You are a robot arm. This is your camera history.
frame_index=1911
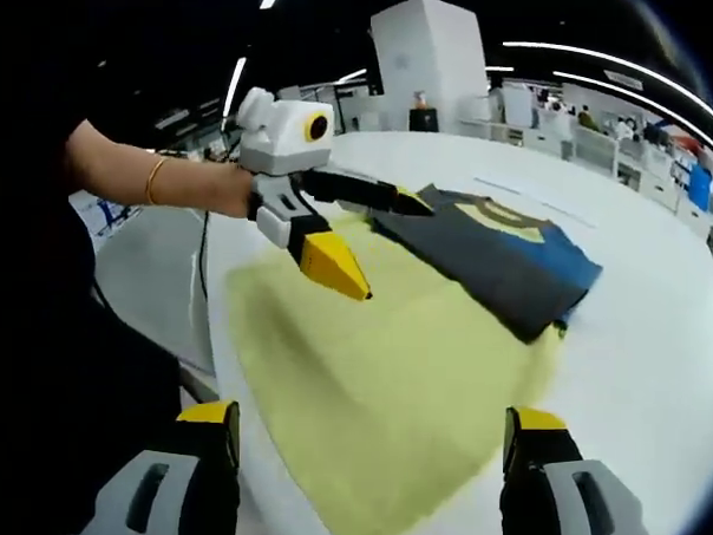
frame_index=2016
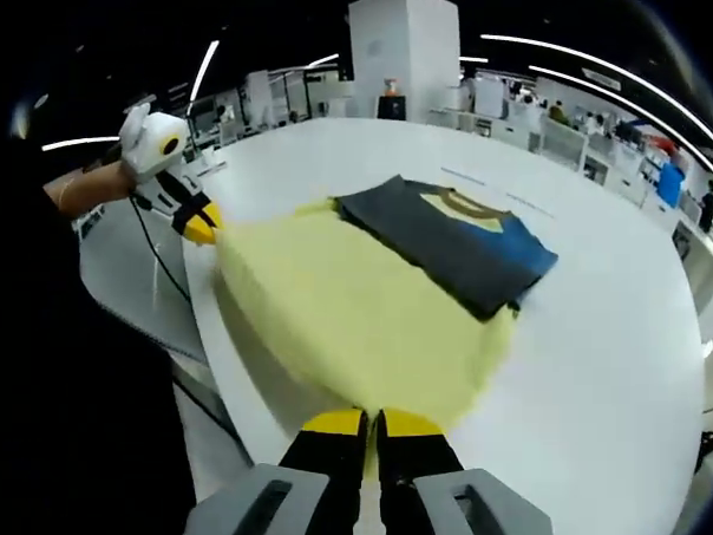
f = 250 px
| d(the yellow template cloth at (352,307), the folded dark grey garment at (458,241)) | 175 millimetres |
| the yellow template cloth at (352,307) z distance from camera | 230 millimetres |
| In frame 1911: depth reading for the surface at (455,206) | 381 millimetres |
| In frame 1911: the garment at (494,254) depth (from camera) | 264 millimetres |
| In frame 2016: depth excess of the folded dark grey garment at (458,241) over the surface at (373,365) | 129 millimetres |
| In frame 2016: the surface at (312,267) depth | 270 millimetres |
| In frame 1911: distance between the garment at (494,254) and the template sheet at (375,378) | 200 millimetres |
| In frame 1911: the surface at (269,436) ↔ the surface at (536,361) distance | 215 millimetres |
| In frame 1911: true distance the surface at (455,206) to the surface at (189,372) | 430 millimetres |
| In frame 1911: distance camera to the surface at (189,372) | 194 millimetres |
